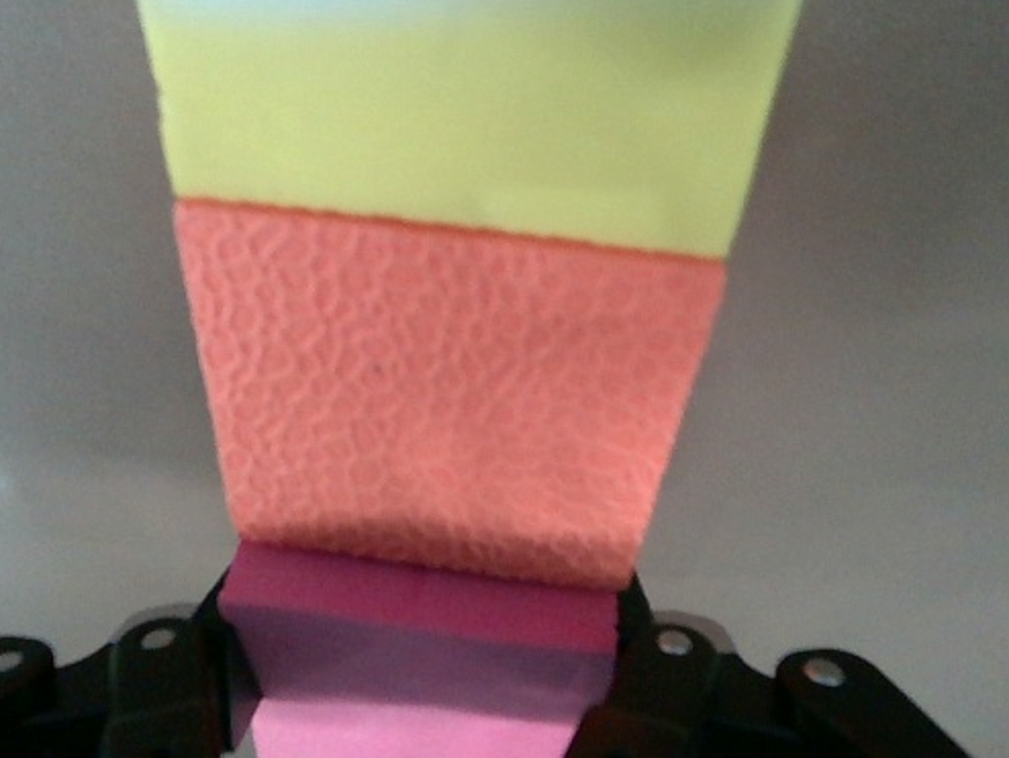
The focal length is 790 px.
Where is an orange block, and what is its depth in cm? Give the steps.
Pixel: (452, 403)
Opposite edges: (204, 367), (678, 428)
Apparent span = √((678 - 204)² + (428 - 367)²) = 478 px
True span ≈ 6.4 cm
Depth = focal length · true span / apparent span = 790 · 6.4 / 478 = 10.6 cm
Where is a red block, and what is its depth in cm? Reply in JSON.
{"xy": [421, 611], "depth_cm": 11.3}
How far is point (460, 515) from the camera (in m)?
0.11
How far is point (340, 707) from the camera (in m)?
0.13
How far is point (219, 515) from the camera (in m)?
0.21
